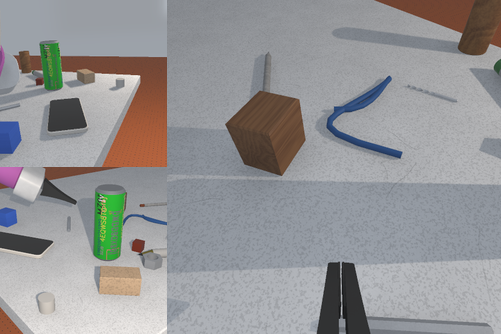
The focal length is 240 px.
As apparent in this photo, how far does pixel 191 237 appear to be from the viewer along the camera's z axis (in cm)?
16.9

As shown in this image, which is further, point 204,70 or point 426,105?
point 204,70

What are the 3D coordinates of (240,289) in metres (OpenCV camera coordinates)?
(-0.057, 0.075, 0.146)

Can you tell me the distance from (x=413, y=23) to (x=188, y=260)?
464 millimetres

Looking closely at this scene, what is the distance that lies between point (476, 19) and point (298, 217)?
335 mm

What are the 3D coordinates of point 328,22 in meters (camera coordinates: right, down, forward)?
(-0.009, -0.259, 0.424)

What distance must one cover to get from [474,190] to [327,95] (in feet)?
0.595

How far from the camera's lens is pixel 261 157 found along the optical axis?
0.191 meters

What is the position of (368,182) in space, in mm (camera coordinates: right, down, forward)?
(29, 13, 196)

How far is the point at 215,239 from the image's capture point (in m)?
0.167

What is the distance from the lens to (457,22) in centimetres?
210.9

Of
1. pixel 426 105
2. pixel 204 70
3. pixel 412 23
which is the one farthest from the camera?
pixel 412 23

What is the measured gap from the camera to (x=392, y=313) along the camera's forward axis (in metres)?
0.136

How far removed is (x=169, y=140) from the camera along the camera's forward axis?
0.233 m

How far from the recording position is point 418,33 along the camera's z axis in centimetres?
38.4

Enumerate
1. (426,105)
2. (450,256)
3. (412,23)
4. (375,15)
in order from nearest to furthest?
(450,256), (426,105), (412,23), (375,15)

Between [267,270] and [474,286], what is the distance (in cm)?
12.9

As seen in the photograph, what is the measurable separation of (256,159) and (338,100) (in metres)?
0.124

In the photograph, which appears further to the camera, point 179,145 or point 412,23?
point 412,23

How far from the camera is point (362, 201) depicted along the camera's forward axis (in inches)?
7.25

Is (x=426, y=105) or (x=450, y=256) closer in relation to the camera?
(x=450, y=256)

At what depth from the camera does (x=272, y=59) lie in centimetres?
33.8

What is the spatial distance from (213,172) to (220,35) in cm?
30.2
